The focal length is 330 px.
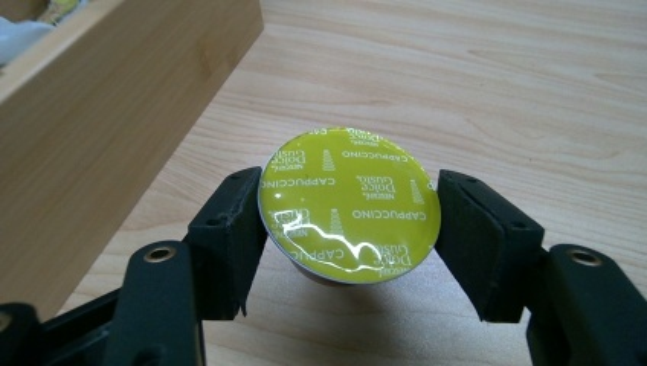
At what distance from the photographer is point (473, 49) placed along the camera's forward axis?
21.9 cm

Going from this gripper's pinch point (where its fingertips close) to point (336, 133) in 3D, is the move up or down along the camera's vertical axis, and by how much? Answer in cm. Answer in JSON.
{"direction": "up", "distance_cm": 2.1}

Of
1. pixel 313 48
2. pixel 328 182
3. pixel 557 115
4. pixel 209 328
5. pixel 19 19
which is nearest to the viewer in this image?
pixel 328 182

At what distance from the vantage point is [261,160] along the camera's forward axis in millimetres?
176

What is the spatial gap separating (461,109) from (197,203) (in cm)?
15.4

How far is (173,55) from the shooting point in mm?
162

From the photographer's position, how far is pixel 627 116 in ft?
0.60

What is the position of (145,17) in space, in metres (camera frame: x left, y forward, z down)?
(0.076, 0.141, -0.071)

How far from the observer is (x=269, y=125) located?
0.19 m

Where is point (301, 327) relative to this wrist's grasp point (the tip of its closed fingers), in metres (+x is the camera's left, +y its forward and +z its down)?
(0.017, 0.020, 0.051)

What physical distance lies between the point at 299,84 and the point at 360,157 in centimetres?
13.0

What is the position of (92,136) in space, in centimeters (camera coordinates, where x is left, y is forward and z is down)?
(9.2, 13.1, -1.8)

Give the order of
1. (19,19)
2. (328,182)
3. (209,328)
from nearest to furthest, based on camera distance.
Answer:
(328,182), (209,328), (19,19)

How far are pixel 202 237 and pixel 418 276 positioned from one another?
102 millimetres

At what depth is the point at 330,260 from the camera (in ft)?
0.24

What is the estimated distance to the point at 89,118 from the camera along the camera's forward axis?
5.05 inches

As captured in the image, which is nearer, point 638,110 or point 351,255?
point 351,255

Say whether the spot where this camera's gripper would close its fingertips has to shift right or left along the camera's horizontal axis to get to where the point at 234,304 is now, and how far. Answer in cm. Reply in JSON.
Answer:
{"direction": "left", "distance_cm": 2.8}

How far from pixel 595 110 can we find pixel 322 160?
18.7 centimetres

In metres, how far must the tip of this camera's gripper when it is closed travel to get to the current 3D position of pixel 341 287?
0.05

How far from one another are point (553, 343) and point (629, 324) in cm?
1.5

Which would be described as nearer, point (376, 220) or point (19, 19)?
point (376, 220)

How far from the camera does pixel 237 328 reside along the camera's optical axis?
133 mm

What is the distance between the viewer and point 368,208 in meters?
0.08

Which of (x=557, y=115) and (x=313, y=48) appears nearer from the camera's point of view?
(x=557, y=115)

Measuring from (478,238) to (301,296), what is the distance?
0.09 meters

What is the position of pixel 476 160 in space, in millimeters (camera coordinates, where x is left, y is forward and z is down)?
(-80, 171, -11)
